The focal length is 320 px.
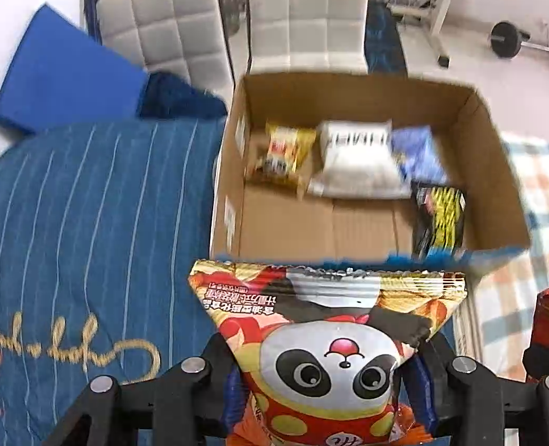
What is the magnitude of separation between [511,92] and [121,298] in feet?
7.108

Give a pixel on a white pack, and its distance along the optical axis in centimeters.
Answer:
(358, 164), 37.3 centimeters

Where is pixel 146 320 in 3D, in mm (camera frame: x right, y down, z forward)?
(-160, 117, 362)

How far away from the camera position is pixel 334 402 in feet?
0.260

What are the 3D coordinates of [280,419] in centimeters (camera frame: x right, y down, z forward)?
(0.0, 5.8, 8.4)

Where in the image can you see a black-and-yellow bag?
[439, 214]

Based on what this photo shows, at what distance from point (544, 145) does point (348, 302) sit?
0.611 metres

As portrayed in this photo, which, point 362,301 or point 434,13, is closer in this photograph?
point 362,301

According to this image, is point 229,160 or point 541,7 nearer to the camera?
point 229,160

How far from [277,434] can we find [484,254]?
26.6 centimetres

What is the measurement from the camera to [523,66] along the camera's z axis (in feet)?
5.242

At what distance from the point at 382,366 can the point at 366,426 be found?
2.3 cm

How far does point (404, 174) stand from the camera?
37.9cm

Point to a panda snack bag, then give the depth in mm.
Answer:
(329, 350), 81 mm

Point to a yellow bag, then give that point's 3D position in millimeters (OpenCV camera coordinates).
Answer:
(282, 151), at (9, -90, 400)

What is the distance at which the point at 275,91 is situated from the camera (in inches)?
15.91

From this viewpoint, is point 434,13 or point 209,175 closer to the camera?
point 209,175

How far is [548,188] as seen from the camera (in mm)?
393

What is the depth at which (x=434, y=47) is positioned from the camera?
160.6 cm

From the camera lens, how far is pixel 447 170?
1.369ft

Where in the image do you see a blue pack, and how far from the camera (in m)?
[416,148], 0.397 m

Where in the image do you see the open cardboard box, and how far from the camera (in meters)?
(497, 156), 0.337 meters

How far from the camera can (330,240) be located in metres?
0.388
